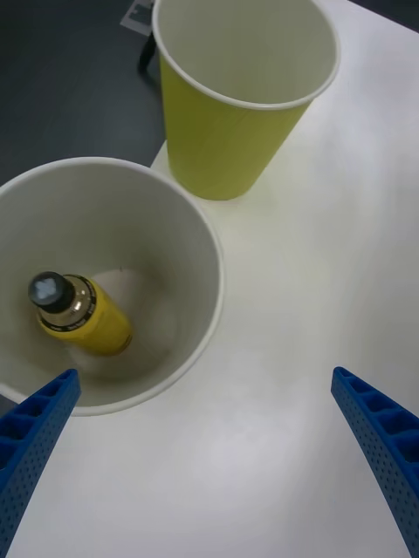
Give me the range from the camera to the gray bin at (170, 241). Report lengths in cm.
Roughly 37.4 centimeters.
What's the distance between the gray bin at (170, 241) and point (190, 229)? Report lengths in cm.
5.9 centimeters
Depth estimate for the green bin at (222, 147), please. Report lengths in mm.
Looks like 417 millimeters.
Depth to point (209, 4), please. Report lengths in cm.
Approximately 41.6 centimeters.
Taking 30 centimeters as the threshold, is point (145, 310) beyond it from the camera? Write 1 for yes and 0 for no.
1
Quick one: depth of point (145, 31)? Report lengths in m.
Estimated at 1.601 meters.
